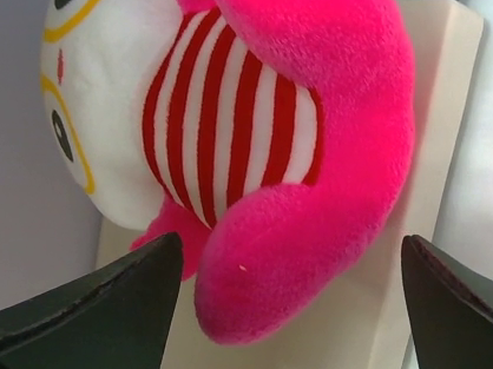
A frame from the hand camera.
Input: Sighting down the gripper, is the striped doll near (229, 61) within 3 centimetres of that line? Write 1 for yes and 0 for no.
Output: 0
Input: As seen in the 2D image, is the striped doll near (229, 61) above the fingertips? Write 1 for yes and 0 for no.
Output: 1
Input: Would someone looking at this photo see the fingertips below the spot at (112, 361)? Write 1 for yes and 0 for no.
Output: 0
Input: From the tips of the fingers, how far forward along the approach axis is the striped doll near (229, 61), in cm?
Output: 3 centimetres
